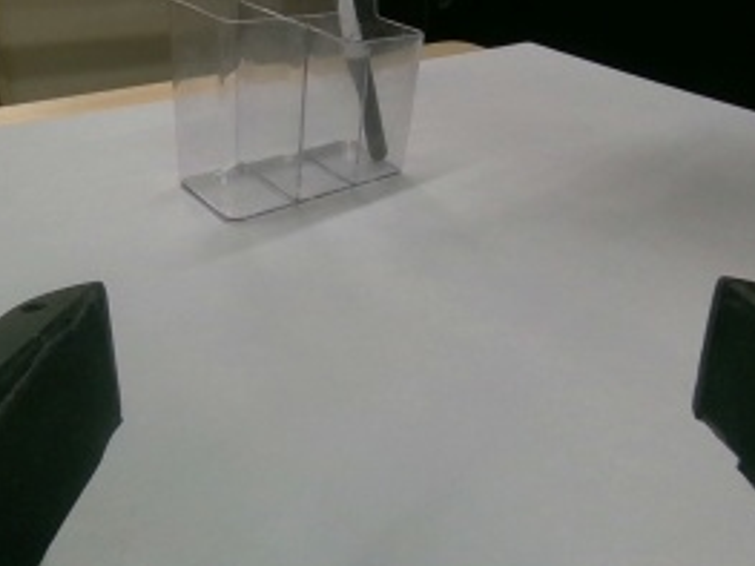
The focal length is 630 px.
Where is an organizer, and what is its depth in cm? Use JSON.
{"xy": [297, 96], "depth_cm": 30.5}
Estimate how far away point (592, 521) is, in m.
0.19
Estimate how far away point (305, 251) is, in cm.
30.5
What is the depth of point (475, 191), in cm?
37.7
